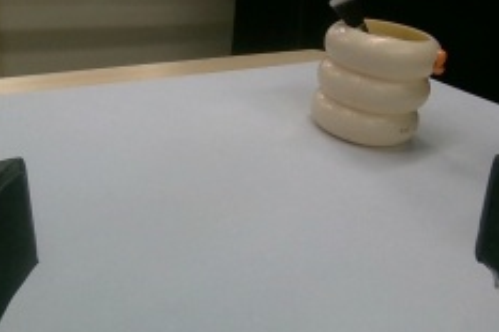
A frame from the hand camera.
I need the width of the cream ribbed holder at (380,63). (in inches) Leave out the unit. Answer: 3.8
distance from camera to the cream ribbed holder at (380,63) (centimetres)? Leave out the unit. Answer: 38.7
